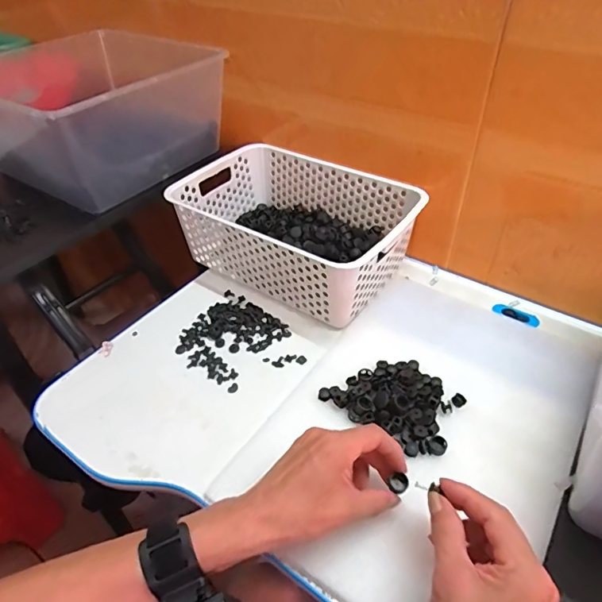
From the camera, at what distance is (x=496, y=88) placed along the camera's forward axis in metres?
0.499

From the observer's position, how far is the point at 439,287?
25.19 inches

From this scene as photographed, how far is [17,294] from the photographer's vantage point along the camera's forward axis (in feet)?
2.708

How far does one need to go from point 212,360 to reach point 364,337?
0.604 ft

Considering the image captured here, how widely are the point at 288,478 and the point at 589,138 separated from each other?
1.452 feet

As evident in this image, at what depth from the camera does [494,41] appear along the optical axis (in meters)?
0.475

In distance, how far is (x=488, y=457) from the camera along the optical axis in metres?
0.442

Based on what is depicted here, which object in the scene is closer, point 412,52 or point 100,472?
point 100,472

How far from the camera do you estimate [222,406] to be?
503 millimetres

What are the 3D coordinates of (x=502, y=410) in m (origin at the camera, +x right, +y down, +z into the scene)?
(0.207, 0.112, 0.476)

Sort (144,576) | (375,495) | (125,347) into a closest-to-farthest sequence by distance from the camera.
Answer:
(144,576), (375,495), (125,347)

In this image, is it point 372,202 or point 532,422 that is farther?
point 372,202

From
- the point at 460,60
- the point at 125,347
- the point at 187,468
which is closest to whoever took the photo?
the point at 187,468

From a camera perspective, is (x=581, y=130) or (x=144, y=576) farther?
(x=581, y=130)

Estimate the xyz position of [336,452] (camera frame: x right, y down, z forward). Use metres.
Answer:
(0.027, 0.118, 0.360)

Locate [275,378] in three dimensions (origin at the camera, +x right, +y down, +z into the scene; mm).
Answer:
(-29, 89, 530)

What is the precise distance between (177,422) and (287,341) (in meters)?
0.160

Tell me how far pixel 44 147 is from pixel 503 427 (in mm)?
759

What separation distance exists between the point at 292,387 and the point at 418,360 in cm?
14.6

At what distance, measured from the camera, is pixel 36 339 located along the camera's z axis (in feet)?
2.968

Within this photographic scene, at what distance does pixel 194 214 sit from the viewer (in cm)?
62.7

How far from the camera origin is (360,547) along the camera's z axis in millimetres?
381

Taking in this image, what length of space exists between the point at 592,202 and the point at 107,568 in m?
0.566
